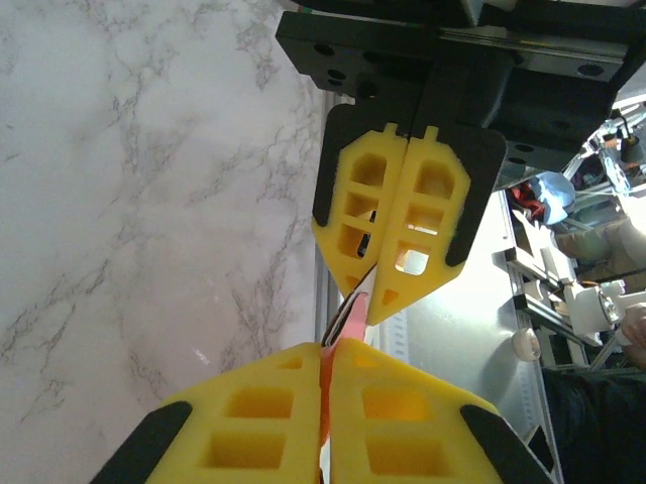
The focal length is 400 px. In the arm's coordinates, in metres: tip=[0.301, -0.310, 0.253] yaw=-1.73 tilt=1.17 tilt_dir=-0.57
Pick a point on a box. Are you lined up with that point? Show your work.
Box: at (353, 313)
Where the gripper would land if it went straight down: (72, 411)
Gap right in the image ≈ 0.011 m
Gap up in the image ≈ 0.016 m
Image right, in the arm's axes = (cos(yaw), sin(yaw)) = (cos(-1.73), sin(-1.73)) = (-0.159, -0.987)
Image up, in the arm's axes = (-sin(yaw), cos(yaw)) = (0.987, -0.159)
Move = gap right × image right + gap up × image up = 0.011 × (-0.159, -0.987) + 0.016 × (0.987, -0.159) = (0.014, -0.013) m
New position = tip + move = (0.301, -0.310) + (0.014, -0.013) = (0.315, -0.323) m
Distance to move = √(0.014² + (-0.013)²) = 0.019 m
Lined up (within 0.02 m)? 0.019 < 0.02, so yes
